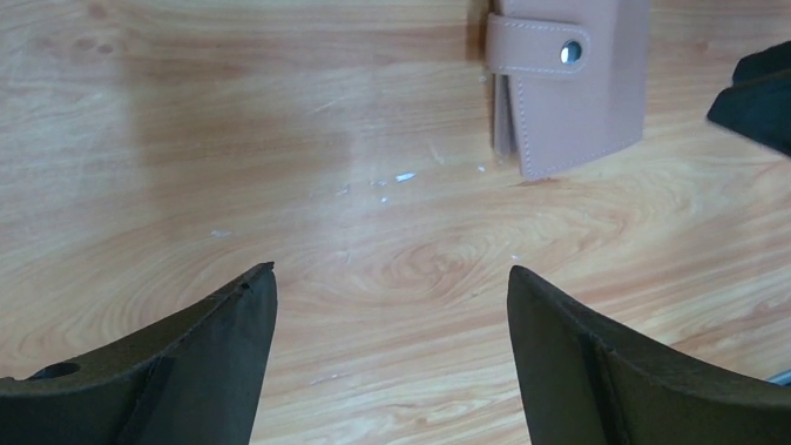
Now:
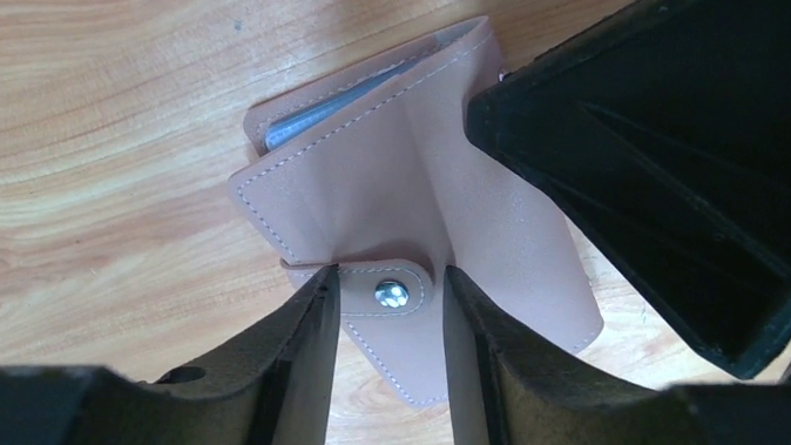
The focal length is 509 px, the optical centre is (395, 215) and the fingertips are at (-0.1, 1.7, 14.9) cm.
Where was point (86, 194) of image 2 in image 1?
[256, 2]
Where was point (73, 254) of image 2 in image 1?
[206, 57]
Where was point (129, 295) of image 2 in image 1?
[238, 117]
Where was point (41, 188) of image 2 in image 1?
out of view
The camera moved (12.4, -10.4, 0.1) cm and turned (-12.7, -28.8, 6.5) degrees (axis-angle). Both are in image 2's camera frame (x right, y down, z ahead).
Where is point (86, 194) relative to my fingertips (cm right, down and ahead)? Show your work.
In image 1: (256, 2)
Lens distortion: small
With the camera's turn undone = (256, 2) rotated by (12.7, 28.8, -6.5) degrees = (484, -137)
Disparity in x = 484 - 86 = 398 px
Pixels from centre = 484 - 395 = 89 px
Depth = (focal length · move right - pixels from centre · move ahead) / disparity = (509 · 12.4 - 89 · 0.1) / 398 = (6311.6 - 8.9) / 398 = 6302.7 / 398 = 15.8 cm
Right of the camera = (x - centre x) · depth / focal length = (86 - 395) · 15.8 / 509 = -9.6 cm
Down from the camera = (y - centre y) · depth / focal length = (194 - 215) · 15.8 / 509 = -0.7 cm
From the fingertips = (right, down, depth) - fingertips = (-9.6, -0.7, 15.8) - (-0.1, 1.7, 14.9) = (-9.5, -2.4, 0.9) cm
Between the fingers? no
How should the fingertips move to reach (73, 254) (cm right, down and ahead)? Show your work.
In image 1: (206, 57)
Lens distortion: small
With the camera's turn undone = (206, 57) rotated by (12.7, 28.8, -6.5) degrees = (442, -55)
Disparity in x = 442 - 73 = 369 px
Pixels from centre = 442 - 395 = 47 px
Depth = (focal length · move right - pixels from centre · move ahead) / disparity = (509 · 12.4 - 47 · 0.1) / 369 = (6311.6 - 4.7) / 369 = 6306.9 / 369 = 17.1 cm
Right of the camera = (x - centre x) · depth / focal length = (73 - 395) · 17.1 / 509 = -10.8 cm
Down from the camera = (y - centre y) · depth / focal length = (254 - 215) · 17.1 / 509 = 1.3 cm
From the fingertips = (right, down, depth) - fingertips = (-10.8, 1.3, 17.1) - (-0.1, 1.7, 14.9) = (-10.7, -0.4, 2.2) cm
Between the fingers? no
